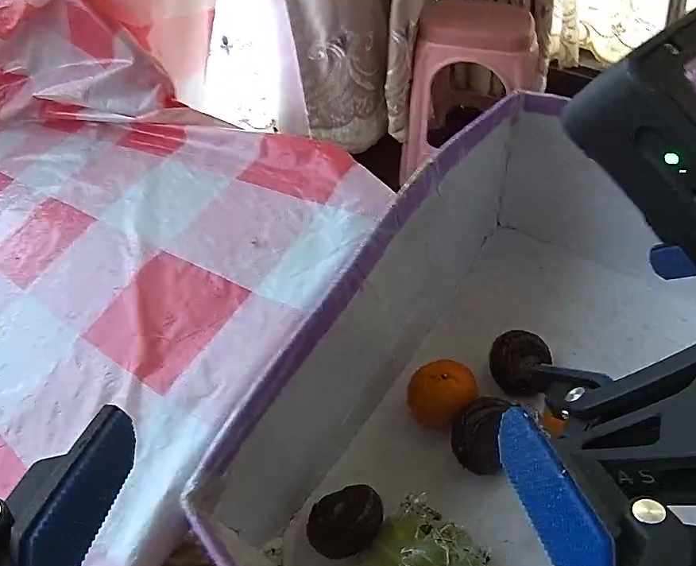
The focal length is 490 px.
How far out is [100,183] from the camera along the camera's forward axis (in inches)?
10.25

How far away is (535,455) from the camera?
0.314 ft

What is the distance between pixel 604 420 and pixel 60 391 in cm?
19.7

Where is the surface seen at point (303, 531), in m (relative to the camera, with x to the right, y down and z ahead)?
(-0.021, 0.128, 0.229)

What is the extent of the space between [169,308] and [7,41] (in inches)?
11.63

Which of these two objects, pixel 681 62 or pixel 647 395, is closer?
pixel 681 62

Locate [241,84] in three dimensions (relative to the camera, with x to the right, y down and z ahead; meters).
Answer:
(-0.242, -0.461, 1.056)

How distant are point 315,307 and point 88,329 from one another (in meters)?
0.100

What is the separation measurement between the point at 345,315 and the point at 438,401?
0.278ft

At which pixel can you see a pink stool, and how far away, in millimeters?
(477,29), 954 millimeters

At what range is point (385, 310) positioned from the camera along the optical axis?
0.783 ft

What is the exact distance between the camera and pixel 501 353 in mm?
266

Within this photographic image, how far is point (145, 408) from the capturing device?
0.535 ft

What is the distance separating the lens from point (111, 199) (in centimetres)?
24.8

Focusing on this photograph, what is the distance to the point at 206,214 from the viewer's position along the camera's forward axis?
232 mm

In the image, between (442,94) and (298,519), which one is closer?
(298,519)

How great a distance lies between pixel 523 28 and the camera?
953mm

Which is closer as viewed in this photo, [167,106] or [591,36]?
[167,106]

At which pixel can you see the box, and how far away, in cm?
[402, 315], 26.3 cm
